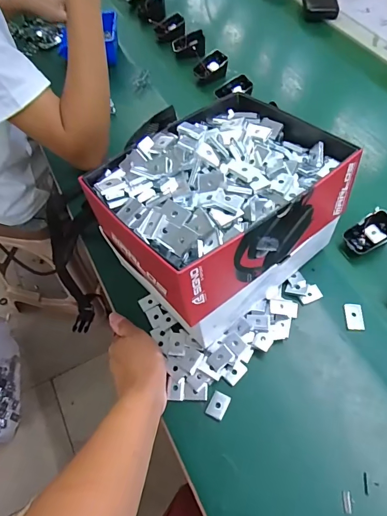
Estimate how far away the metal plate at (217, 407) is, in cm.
43.3
